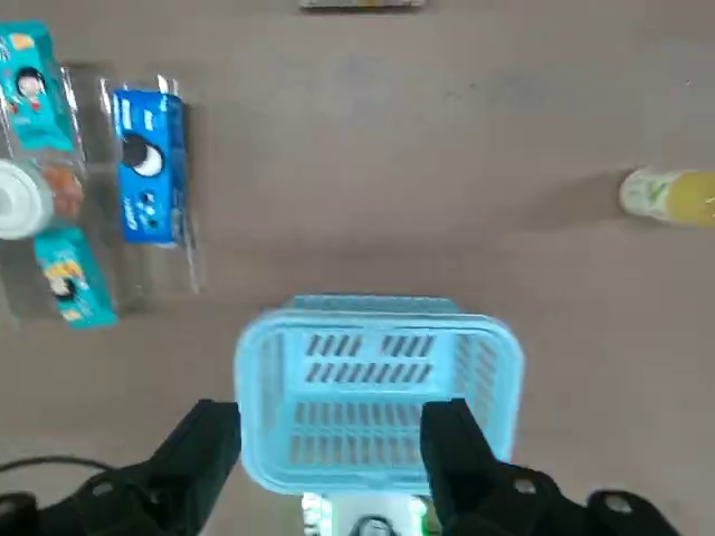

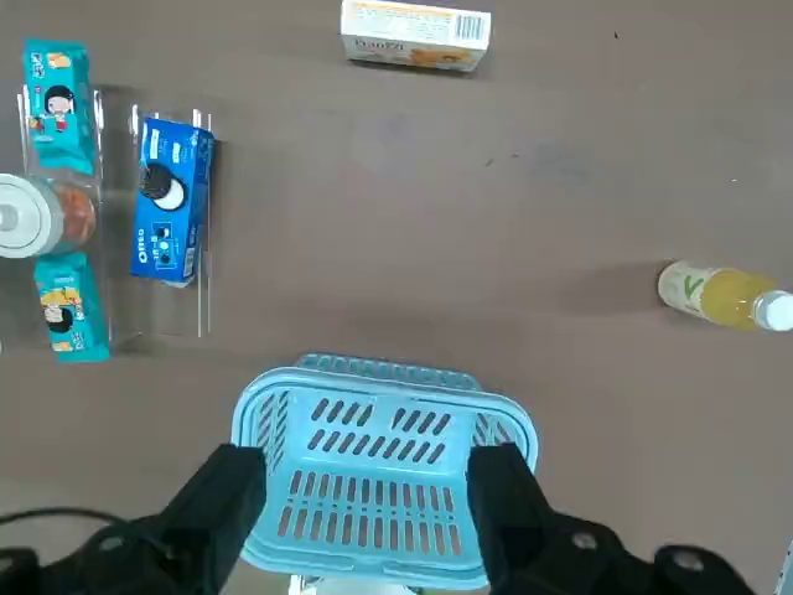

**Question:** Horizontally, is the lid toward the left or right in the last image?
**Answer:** right

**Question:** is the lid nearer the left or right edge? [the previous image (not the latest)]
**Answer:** left

